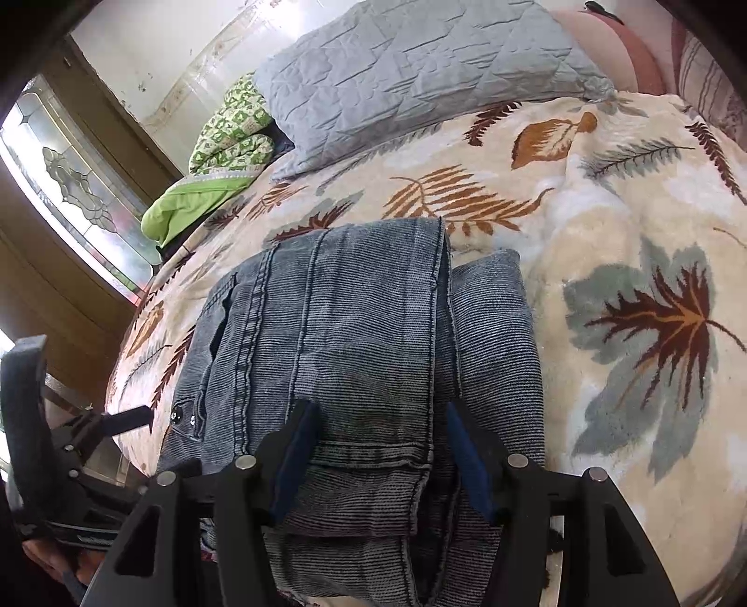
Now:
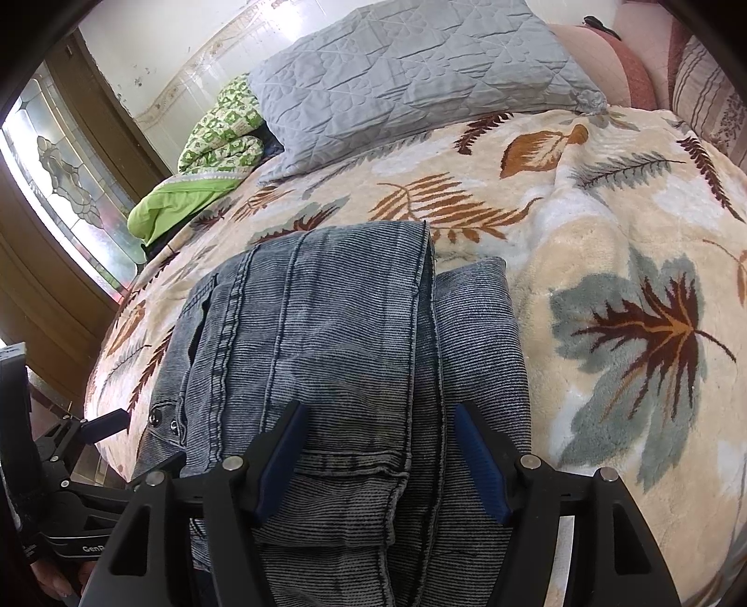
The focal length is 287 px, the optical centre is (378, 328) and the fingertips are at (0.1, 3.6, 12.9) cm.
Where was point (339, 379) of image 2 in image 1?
[361, 372]
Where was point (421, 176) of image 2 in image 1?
[434, 169]
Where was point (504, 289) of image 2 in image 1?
[519, 281]
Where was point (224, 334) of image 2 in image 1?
[248, 330]
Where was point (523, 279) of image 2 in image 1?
[537, 271]
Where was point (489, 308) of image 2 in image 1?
[504, 299]
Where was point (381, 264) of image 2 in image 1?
[400, 261]
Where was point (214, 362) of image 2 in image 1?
[237, 358]
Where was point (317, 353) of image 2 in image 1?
[340, 346]
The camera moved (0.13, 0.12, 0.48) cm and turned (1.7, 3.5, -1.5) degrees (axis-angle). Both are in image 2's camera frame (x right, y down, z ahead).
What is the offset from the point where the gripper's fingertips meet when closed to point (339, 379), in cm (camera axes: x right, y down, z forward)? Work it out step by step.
In image 1: (361, 372)
Lens distortion: small
With the camera's turn undone = (361, 372) rotated by (-1.7, -3.5, 1.5) degrees = (342, 380)
Shift in x = 342 - 339 = 3 px, too small to triangulate
Depth ≈ 12.3 cm
Right of the camera = (x - centre x) × depth / focal length = (339 - 378) × 12.3 / 287 = -1.7 cm
Down from the camera = (y - centre y) × depth / focal length = (379 - 328) × 12.3 / 287 = 2.2 cm
From the fingertips = (right, down, depth) - fingertips = (-1.7, 2.2, 12.3) - (0.1, 3.6, 12.9) = (-1.8, -1.4, -0.6) cm
Between the fingers? maybe
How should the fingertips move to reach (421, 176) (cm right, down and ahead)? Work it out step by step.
In image 1: (434, 169)
Lens distortion: too large to triangulate
Depth ≈ 29.0 cm
Right of the camera ≈ 4.9 cm
Down from the camera ≈ -17.2 cm
From the fingertips = (right, down, depth) - fingertips = (4.9, -17.2, 29.0) - (0.1, 3.6, 12.9) = (4.8, -20.8, 16.1) cm
Between the fingers? no
